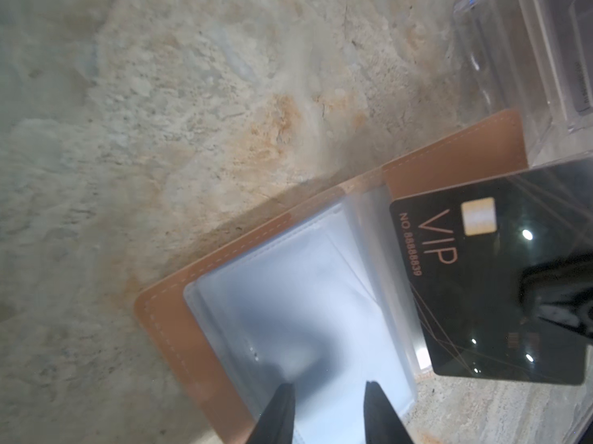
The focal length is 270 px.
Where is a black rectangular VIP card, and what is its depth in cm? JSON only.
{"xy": [475, 232], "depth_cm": 10.1}
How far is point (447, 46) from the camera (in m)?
0.14
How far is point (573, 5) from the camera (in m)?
0.14
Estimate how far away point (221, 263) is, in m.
0.09
